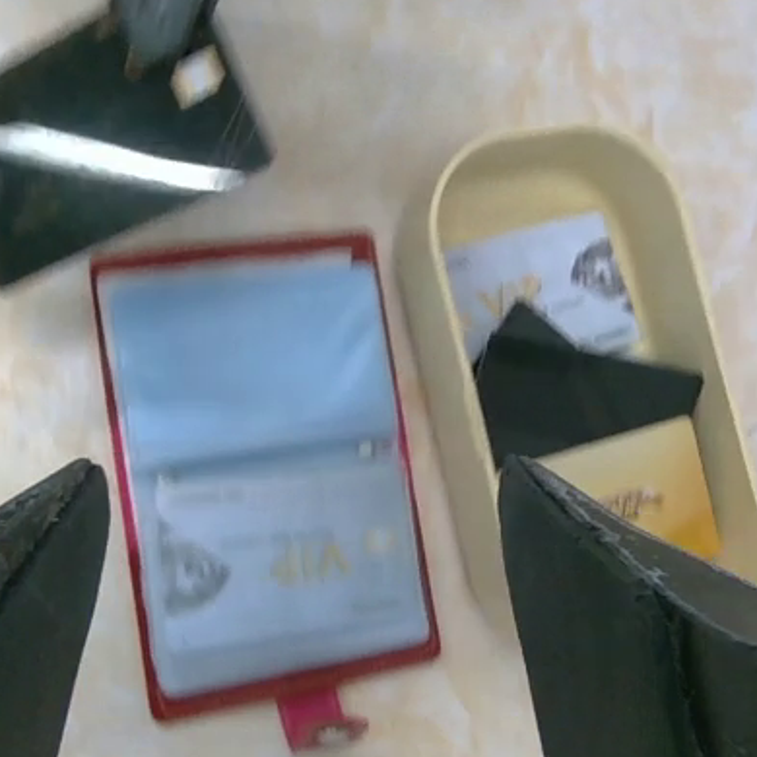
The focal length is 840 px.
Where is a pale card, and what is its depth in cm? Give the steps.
Position in the image: (276, 565)
Opposite edges: (144, 591), (416, 550)
Span in pixels = sqrt((416 - 144)^2 + (591 - 550)^2) = 275 px
Physical span: about 9.4 cm
Distance = focal length * physical span / span in pixels = 840 * 9.4 / 275 = 28.7 cm
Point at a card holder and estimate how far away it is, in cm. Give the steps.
Position in the image: (261, 457)
Opposite edges: (232, 243), (304, 746)
Span in pixels = sqrt((304 - 232)^2 + (746 - 243)^2) = 508 px
Physical span: about 17.3 cm
Distance = focal length * physical span / span in pixels = 840 * 17.3 / 508 = 28.6 cm
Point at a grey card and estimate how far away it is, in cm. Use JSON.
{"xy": [542, 284], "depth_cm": 32.0}
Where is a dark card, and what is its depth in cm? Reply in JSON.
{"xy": [579, 394], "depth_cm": 30.4}
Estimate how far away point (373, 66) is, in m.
0.329
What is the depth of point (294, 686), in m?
0.282
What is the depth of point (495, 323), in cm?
31.3
